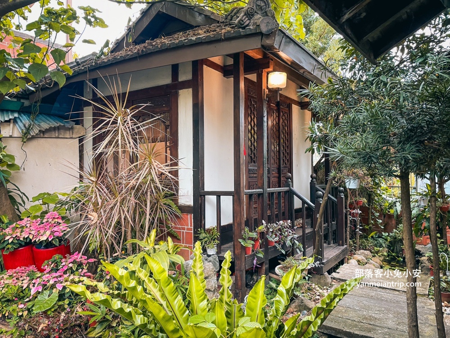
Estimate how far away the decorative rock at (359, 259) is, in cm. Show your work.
Endpoints: (354, 254), (365, 264)
Actual size ≈ 28.5 cm
Apparent size = √((365 − 354)² + (264 − 254)²) = 15 px
Focal length ≈ 310 px
Depth = focal length × actual size / apparent size = 310 × 28.5 / 15 = 589.0 cm
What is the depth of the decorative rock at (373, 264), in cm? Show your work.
Endpoints: (368, 261), (380, 267)
Actual size ≈ 27.4 cm
Apparent size = √((380 − 368)² + (267 − 261)²) = 13 px
Depth = focal length × actual size / apparent size = 310 × 27.4 / 13 = 653.4 cm
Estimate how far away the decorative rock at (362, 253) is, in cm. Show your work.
Endpoints: (356, 251), (371, 257)
Actual size ≈ 33.7 cm
Apparent size = √((371 − 356)² + (257 − 251)²) = 16 px
Depth = focal length × actual size / apparent size = 310 × 33.7 / 16 = 652.9 cm
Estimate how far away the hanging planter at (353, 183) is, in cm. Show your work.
Endpoints: (345, 183), (359, 183)
Actual size ≈ 28.2 cm
Apparent size = 359 − 345 = 14 px
Depth = focal length × actual size / apparent size = 310 × 28.2 / 14 = 624.4 cm
